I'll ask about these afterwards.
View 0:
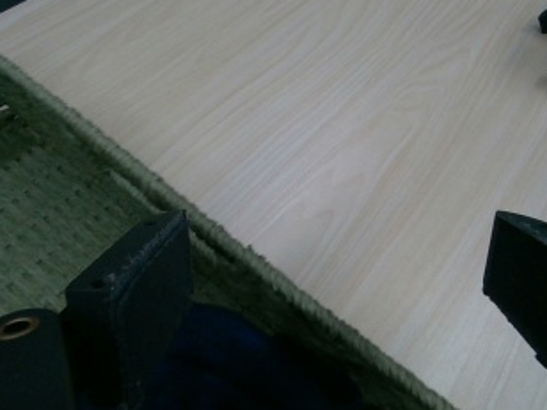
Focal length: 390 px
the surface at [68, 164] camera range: 299 mm
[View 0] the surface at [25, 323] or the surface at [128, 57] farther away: The surface at [128, 57]
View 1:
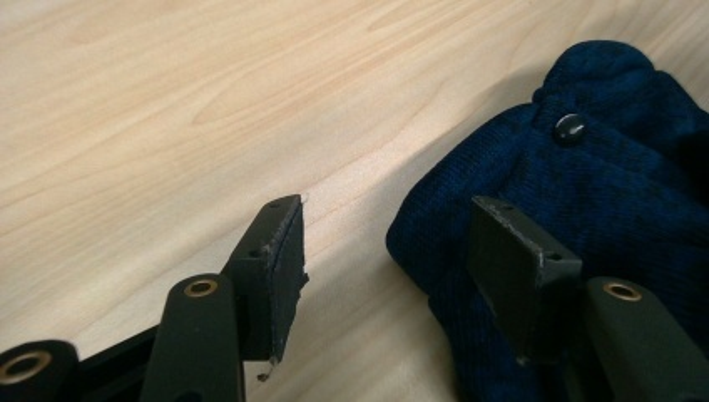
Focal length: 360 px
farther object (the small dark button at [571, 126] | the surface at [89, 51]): The surface at [89, 51]
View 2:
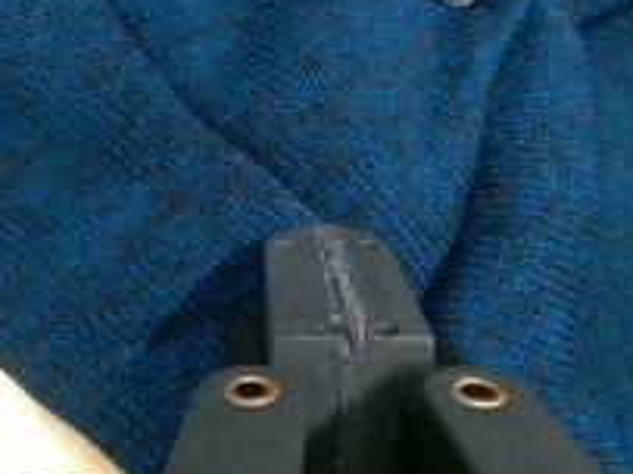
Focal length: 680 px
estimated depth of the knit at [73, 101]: 117 mm
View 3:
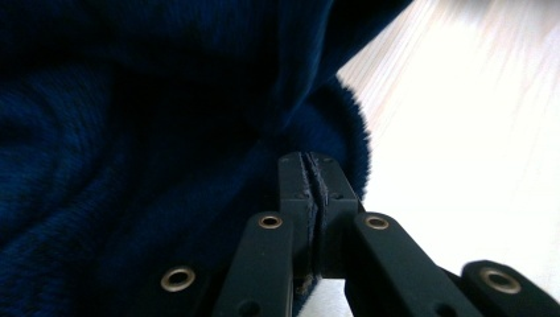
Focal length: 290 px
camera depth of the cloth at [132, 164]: 112 mm
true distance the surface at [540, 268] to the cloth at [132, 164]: 182 mm
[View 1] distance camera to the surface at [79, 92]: 152 mm
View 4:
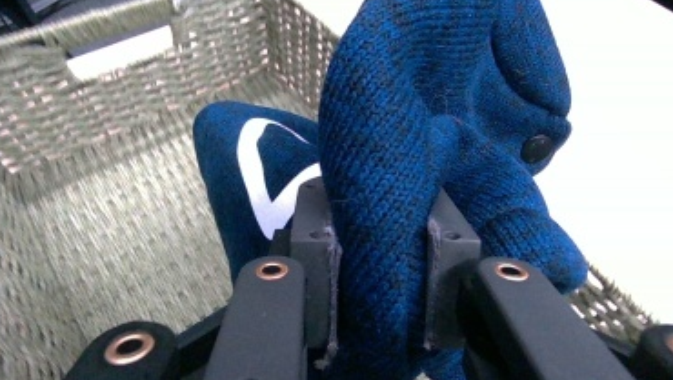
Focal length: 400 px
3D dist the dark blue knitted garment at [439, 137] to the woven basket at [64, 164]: 353 mm
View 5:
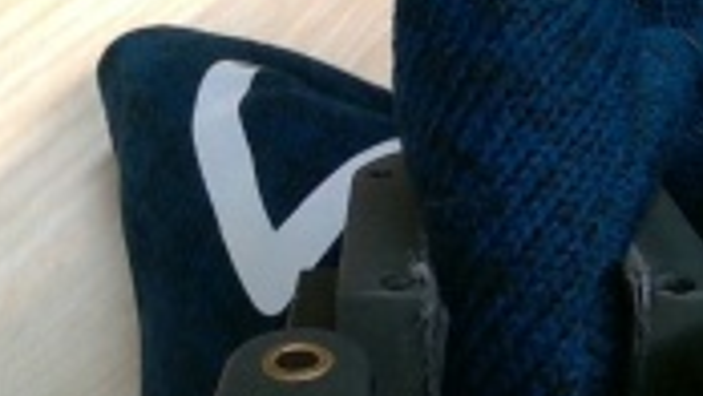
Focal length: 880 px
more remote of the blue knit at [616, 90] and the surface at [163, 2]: The surface at [163, 2]
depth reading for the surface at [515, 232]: 79 mm
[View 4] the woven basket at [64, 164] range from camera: 338 mm
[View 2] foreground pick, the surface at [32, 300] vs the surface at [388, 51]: The surface at [32, 300]
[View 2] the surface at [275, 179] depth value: 101 mm
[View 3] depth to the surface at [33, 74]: 102 mm
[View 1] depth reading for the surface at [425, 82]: 178 mm
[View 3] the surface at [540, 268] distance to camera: 128 mm
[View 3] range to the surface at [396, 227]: 68 mm
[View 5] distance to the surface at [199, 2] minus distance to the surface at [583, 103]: 154 mm
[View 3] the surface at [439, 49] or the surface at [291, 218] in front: The surface at [291, 218]
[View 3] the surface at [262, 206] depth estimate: 108 mm
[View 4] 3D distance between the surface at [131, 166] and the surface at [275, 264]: 321 mm
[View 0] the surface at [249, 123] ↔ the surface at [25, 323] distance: 273 mm
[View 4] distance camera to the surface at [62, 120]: 318 mm
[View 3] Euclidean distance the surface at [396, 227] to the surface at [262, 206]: 53 mm
